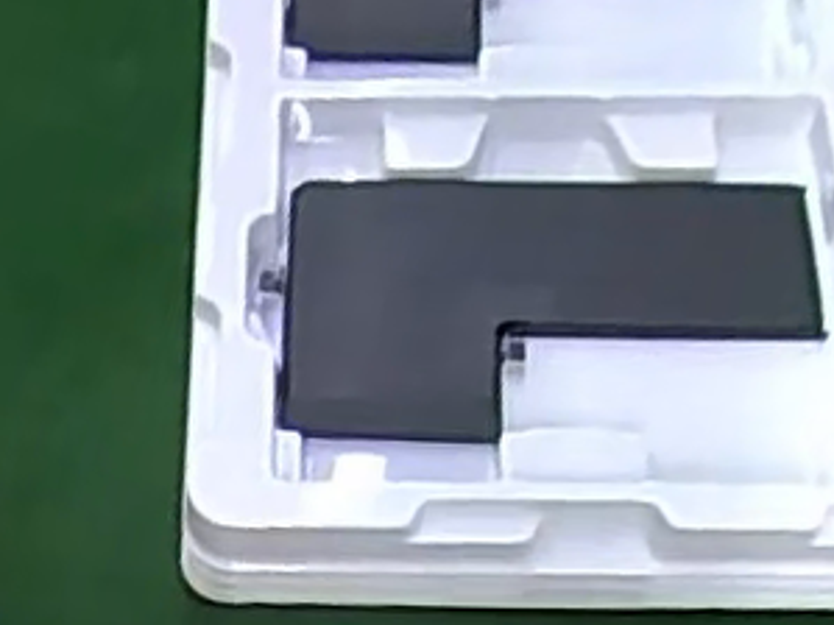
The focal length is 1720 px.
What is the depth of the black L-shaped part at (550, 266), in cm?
34.7
